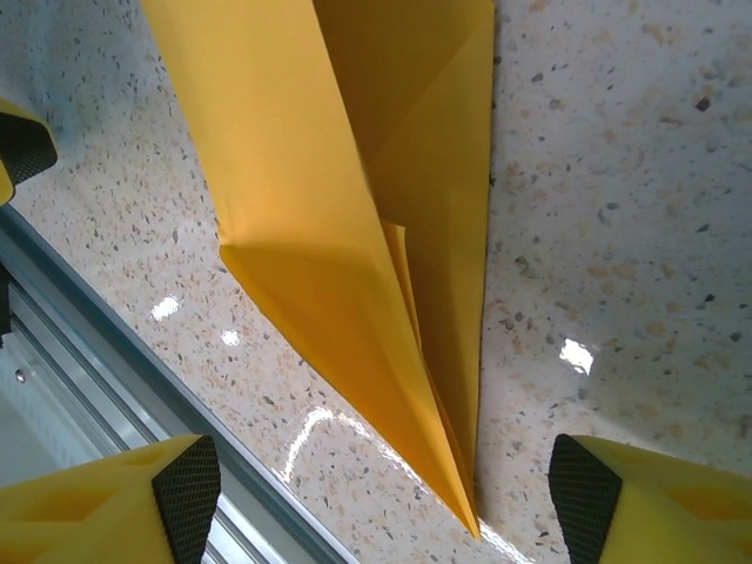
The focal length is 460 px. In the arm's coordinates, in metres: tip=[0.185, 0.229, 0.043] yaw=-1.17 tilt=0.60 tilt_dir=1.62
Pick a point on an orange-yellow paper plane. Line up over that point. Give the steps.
Orange-yellow paper plane: at (369, 308)
Where the gripper would land: (448, 395)
Gap right in the picture: about -0.023 m
Gap up in the picture: about 0.021 m
Picture right, in the arm's axes = (cos(yaw), sin(yaw)) = (cos(-1.17), sin(-1.17)) = (0.390, -0.921)
Picture up, in the arm's axes = (-sin(yaw), cos(yaw)) = (0.921, 0.390)
Move = gap right * picture right + gap up * picture up = -0.023 * (0.390, -0.921) + 0.021 * (0.921, 0.390) = (0.010, 0.029) m
Goal = tip + move = (0.185, 0.229) + (0.010, 0.029) = (0.195, 0.258) m
Length of the move = sqrt(0.010^2 + 0.029^2) = 0.031 m
Lined up before the move (within 0.02 m)? 0.031 >= 0.02, so no
